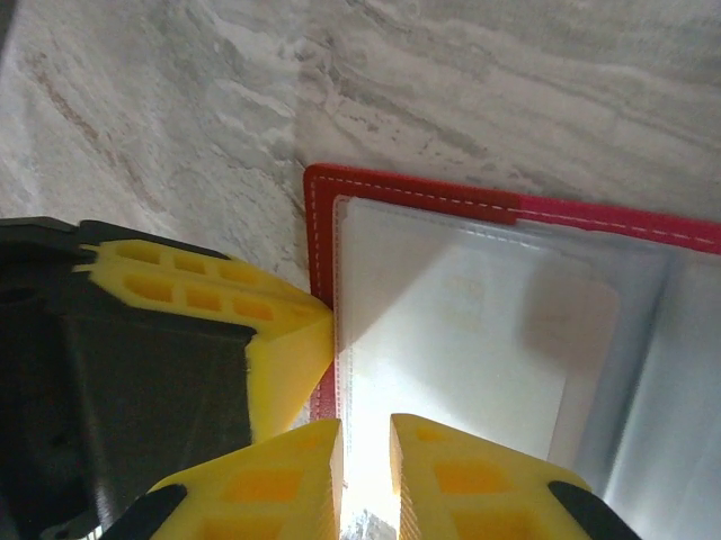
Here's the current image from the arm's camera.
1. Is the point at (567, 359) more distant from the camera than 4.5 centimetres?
yep
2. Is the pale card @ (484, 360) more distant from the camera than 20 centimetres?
nope
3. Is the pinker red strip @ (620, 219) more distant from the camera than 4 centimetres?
yep
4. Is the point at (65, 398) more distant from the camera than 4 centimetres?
yep
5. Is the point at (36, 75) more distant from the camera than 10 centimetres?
yep
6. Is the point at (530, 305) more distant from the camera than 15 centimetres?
nope
